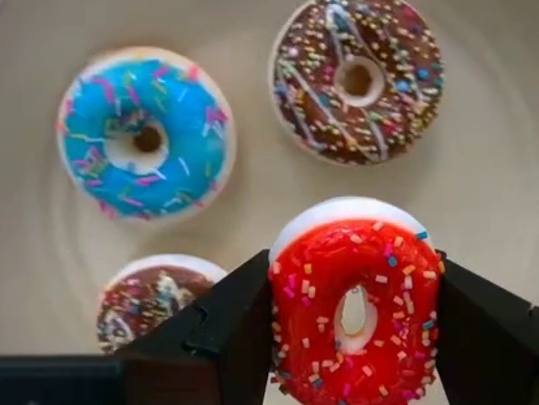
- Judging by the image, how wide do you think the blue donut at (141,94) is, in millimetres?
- Close to 45 millimetres.
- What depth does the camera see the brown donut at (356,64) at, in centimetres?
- The depth is 11.6 centimetres.
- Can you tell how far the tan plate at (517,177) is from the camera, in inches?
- Close to 5.4 inches.
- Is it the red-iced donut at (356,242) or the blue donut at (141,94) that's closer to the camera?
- The red-iced donut is closer.
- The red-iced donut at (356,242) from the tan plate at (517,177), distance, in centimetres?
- Best guess: 8.1 centimetres.
